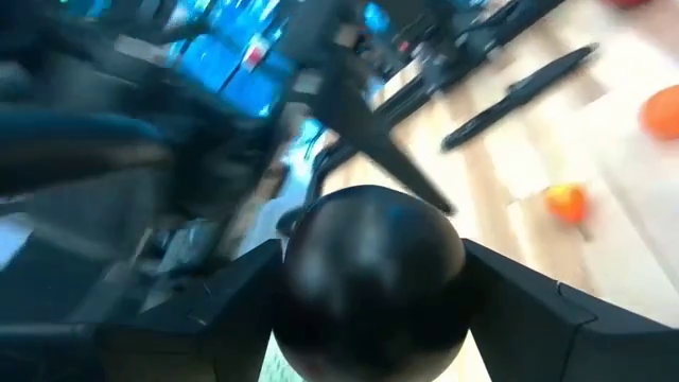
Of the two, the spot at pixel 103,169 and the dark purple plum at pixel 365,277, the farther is the spot at pixel 103,169.
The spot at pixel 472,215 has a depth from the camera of 40.2 centimeters.
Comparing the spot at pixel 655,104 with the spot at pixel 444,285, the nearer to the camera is the spot at pixel 444,285.
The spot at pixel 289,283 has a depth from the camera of 8.8 centimeters.
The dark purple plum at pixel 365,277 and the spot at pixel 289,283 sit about 2.1 centimeters from each other.
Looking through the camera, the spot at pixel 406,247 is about 8.3 centimeters away.
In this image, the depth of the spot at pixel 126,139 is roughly 10.1 centimeters.
